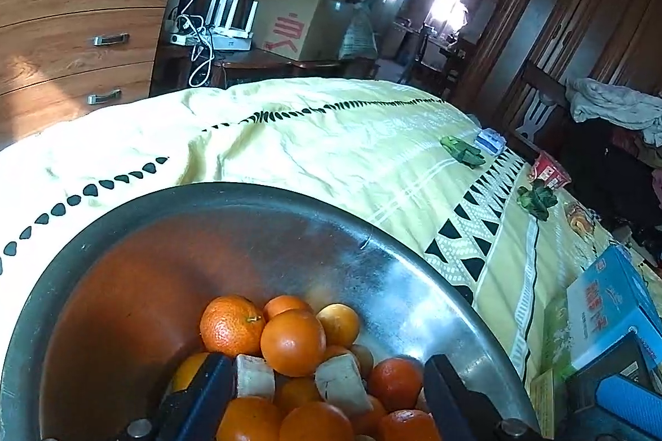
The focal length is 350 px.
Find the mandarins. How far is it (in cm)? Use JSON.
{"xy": [294, 340], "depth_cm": 17.6}
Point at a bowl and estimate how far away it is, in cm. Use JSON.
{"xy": [389, 261], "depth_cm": 25.5}
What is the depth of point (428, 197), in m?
0.507
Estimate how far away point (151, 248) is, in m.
0.155
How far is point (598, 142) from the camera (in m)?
1.161
